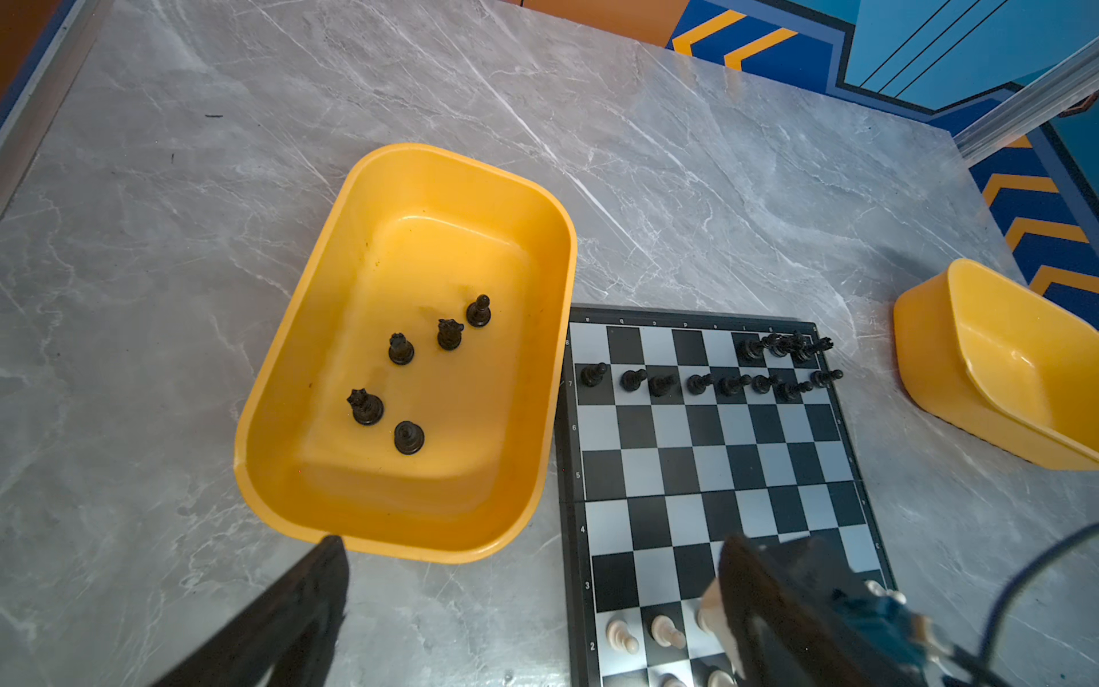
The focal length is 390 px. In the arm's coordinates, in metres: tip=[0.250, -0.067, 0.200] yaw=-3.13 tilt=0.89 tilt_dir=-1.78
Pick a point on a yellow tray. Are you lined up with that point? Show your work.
Yellow tray: pixel (441, 230)
Going straight down, the gripper lands at: (466, 531)
Offset right in the picture ~ -0.030 m
Offset up in the picture ~ 0.217 m
Picture right, in the arm's axes = (cos(yaw), sin(yaw)) = (cos(-3.13), sin(-3.13)) = (-1.000, -0.012)
Picture up, in the arm's axes = (-sin(yaw), cos(yaw)) = (0.012, -1.000)
Move = offset right * picture right + offset up * picture up = -0.030 * (-1.000, -0.012) + 0.217 * (0.012, -1.000) = (0.033, -0.217) m
New position = tip + move = (0.250, -0.067) + (0.033, -0.217) = (0.283, -0.284) m
Length of the move = sqrt(0.033**2 + (-0.217)**2) = 0.219 m
Lined up (within 0.02 m)? 0.219 >= 0.02, so no
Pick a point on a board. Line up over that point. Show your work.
Board: pixel (681, 468)
Going straight down, the gripper lands at: (466, 531)
Offset right in the picture ~ 0.166 m
Offset up in the picture ~ 0.036 m
Picture right, in the arm's axes = (cos(yaw), sin(yaw)) = (cos(-3.13), sin(-3.13)) = (-1.000, -0.012)
Picture up, in the arm's axes = (-sin(yaw), cos(yaw)) = (0.012, -1.000)
Move = offset right * picture right + offset up * picture up = 0.166 * (-1.000, -0.012) + 0.036 * (0.012, -1.000) = (-0.166, -0.038) m
New position = tip + move = (0.250, -0.067) + (-0.166, -0.038) = (0.084, -0.105) m
Length of the move = sqrt((-0.166)**2 + (-0.038)**2) = 0.170 m
Lined up before moving (within 0.02 m)? 0.170 >= 0.02, so no
